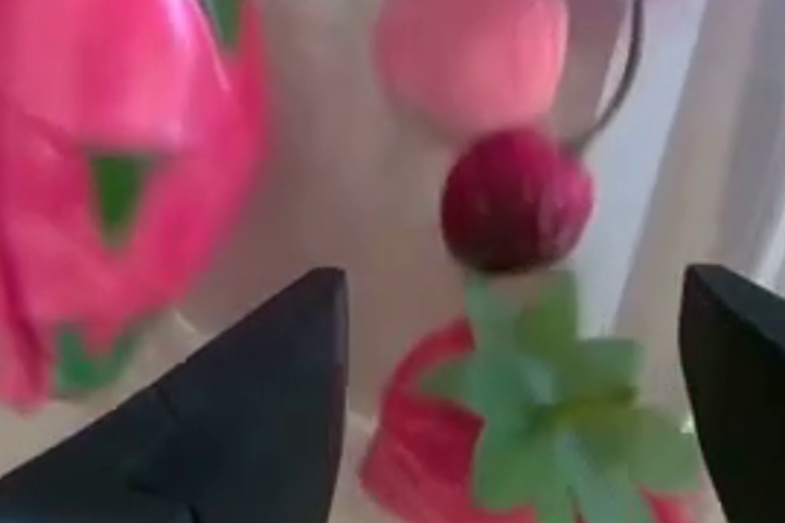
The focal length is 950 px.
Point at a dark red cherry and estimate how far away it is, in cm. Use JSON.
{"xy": [513, 201], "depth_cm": 14.0}
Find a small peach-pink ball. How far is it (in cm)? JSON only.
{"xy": [472, 36], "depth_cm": 14.9}
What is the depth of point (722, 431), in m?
0.09
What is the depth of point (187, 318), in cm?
16.6
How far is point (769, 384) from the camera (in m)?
0.08
